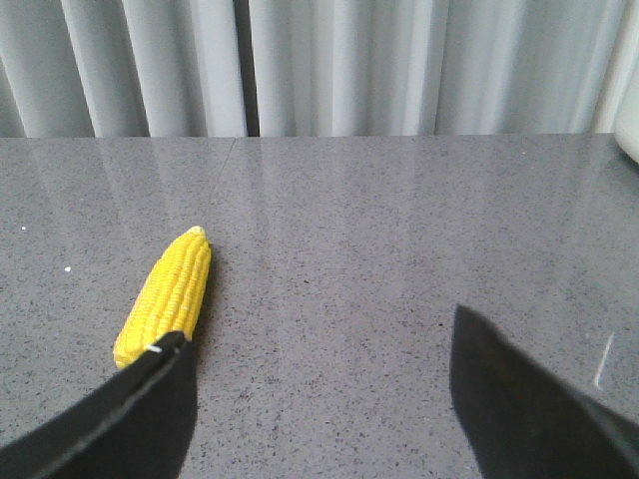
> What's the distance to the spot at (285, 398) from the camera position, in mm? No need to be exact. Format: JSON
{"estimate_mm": 345}
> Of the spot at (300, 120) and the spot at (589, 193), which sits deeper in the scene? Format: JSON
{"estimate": "spot at (300, 120)"}
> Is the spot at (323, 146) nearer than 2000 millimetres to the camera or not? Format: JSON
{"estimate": true}
